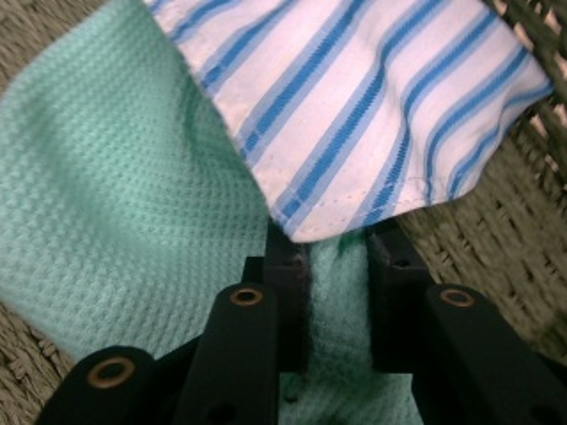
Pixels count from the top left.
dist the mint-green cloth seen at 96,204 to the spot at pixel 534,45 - 0.11 metres
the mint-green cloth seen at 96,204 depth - 0.09 metres
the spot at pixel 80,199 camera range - 0.09 metres
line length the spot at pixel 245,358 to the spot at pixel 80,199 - 0.06 metres
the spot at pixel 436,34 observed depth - 0.09 metres
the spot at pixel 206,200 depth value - 0.10 metres
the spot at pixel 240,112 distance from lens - 0.08 metres
